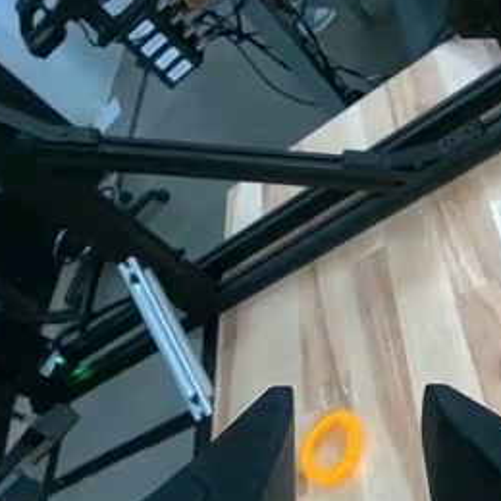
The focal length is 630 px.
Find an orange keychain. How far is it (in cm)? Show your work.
Location: (342, 421)
Opposite edges: (306, 477), (362, 422)
Span in the image = √((362 - 306)² + (477 - 422)²) = 78 px
Actual span ≈ 5.5 cm
Depth = focal length × actual span / span in the image = 630 × 5.5 / 78 = 44.4 cm
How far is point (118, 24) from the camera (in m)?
1.505
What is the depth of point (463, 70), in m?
0.555
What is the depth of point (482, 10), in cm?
40.7
